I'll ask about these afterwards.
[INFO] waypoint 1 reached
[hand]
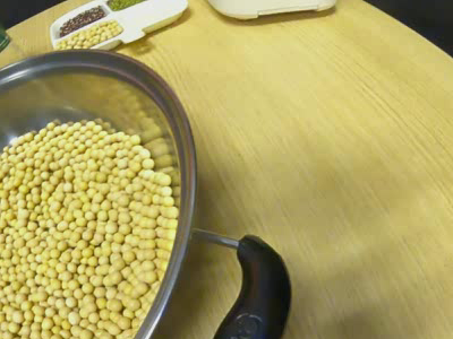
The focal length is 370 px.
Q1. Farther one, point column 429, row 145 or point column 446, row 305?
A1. point column 429, row 145

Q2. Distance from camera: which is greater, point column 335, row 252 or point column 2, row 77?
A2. point column 2, row 77

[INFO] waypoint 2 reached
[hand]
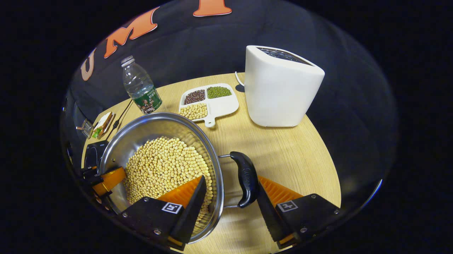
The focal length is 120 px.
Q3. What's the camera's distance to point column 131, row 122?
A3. 17.2 cm

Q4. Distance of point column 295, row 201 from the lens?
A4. 6.3 cm

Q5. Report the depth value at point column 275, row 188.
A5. 10.1 cm

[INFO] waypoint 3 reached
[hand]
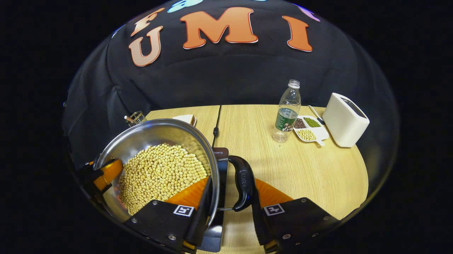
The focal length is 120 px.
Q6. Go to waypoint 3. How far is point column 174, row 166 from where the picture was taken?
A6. 18.8 cm

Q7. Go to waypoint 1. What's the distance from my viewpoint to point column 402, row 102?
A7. 22.5 cm

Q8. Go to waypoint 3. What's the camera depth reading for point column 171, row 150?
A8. 21.1 cm

